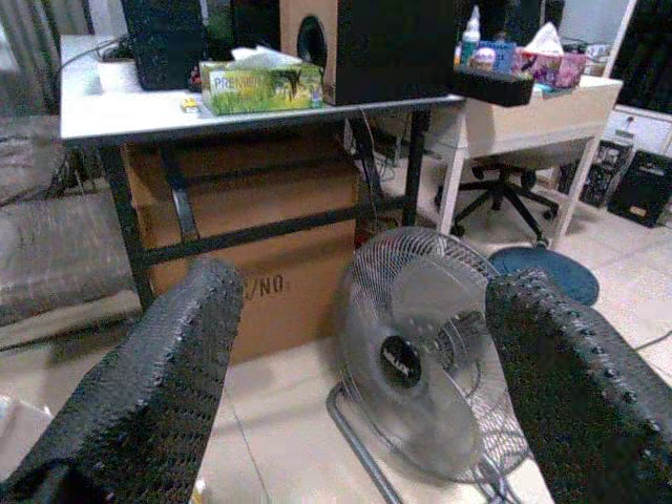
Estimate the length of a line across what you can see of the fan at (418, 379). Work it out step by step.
Real span ≈ 53.2 cm
Edges: (392, 230), (436, 478)
Span in the image = sqrt((436 - 392)^2 + (478 - 230)^2) = 252 px
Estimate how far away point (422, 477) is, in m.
0.924
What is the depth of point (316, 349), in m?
1.243
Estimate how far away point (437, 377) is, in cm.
73.1
